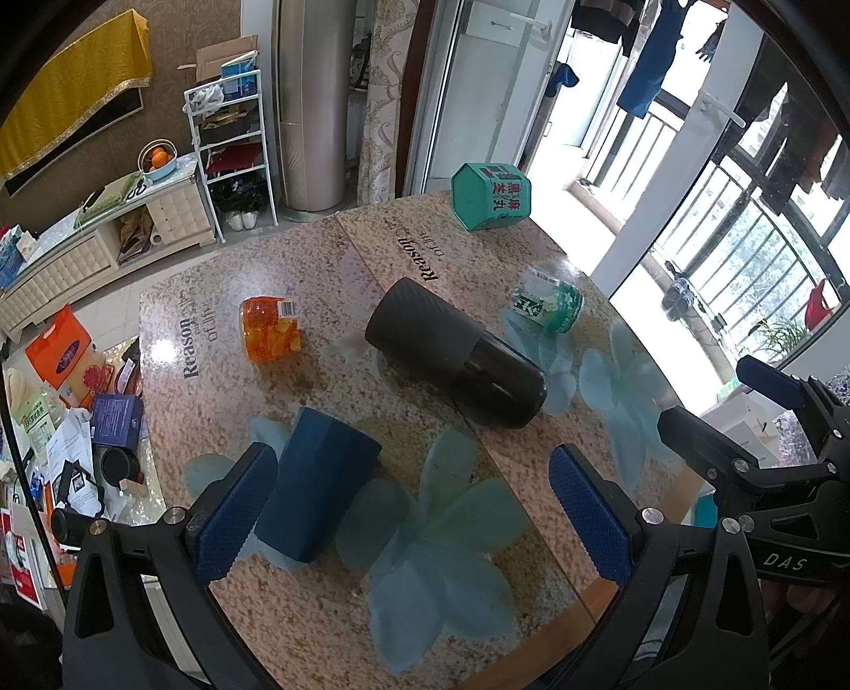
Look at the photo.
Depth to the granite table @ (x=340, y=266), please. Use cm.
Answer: Roughly 40.7 centimetres
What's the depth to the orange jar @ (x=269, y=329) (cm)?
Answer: Roughly 28.2 centimetres
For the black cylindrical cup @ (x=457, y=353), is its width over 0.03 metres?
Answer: Yes
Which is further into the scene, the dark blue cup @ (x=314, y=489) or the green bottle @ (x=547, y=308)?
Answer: The green bottle
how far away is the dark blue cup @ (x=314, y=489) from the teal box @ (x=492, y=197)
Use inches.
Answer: Roughly 16.3 inches
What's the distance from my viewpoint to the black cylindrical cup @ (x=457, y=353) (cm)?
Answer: Roughly 28.2 centimetres
